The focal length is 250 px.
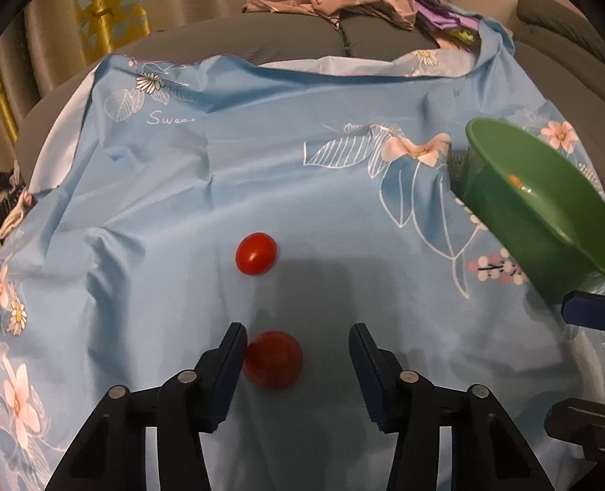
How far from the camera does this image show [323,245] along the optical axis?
18.1cm

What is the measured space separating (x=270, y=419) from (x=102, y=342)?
115mm

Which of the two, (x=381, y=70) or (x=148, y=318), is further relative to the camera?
(x=381, y=70)

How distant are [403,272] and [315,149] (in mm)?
128

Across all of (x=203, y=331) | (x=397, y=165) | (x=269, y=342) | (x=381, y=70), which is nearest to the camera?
(x=269, y=342)

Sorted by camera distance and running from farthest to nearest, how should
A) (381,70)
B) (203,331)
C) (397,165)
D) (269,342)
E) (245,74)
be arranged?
(381,70) > (245,74) > (397,165) > (203,331) > (269,342)

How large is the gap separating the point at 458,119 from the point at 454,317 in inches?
15.83

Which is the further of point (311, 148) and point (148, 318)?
point (311, 148)

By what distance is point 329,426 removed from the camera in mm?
105

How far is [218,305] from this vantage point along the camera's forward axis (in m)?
0.153

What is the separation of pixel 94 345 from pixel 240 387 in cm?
9.6

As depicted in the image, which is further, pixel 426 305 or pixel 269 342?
pixel 426 305

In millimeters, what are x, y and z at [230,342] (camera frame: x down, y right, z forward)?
(39, -29, 94)

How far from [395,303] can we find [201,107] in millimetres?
429

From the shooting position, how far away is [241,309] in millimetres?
152

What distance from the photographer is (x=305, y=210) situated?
203 mm

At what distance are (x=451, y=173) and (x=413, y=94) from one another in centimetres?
32.4

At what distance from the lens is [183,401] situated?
0.189 feet

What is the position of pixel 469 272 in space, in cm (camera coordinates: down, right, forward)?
(1.6, 11.4, 14.3)

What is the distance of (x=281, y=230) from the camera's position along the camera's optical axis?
0.191 metres

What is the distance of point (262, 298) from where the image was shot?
0.513ft

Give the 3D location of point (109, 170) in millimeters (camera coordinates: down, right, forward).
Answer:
(-113, -273, 268)

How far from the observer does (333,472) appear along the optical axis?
8.7cm
